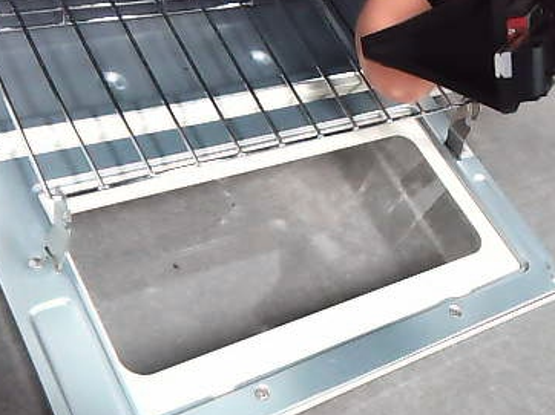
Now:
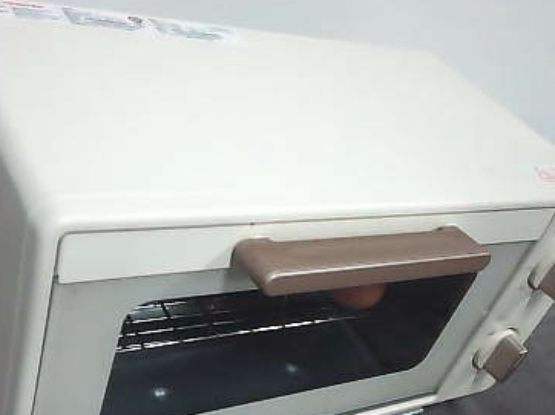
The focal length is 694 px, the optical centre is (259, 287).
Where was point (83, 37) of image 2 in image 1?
out of view
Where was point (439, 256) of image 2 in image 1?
out of view
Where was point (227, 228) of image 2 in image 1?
out of view
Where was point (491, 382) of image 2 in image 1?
hidden
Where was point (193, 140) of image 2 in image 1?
out of view
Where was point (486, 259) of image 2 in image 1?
out of view
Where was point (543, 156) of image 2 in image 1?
out of view
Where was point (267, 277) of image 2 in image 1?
out of view
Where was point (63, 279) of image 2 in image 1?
out of view
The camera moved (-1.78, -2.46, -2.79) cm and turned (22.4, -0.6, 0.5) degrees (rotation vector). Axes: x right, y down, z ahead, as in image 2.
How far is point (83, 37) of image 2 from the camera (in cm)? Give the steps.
Same point in image 1: out of view, so can't triangulate
Depth: about 37.9 cm
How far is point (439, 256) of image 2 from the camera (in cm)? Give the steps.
Same point in image 1: out of view, so can't triangulate
Depth: about 32.9 cm
